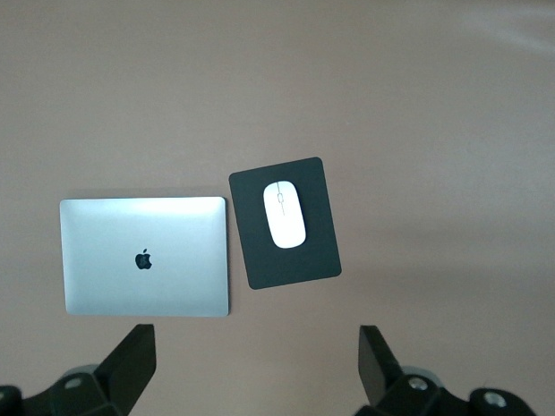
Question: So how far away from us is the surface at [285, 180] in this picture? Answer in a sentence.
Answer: That's 602 mm.

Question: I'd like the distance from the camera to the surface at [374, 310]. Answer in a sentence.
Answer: It's roughly 600 mm from the lens.

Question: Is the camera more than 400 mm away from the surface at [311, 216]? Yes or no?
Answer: yes

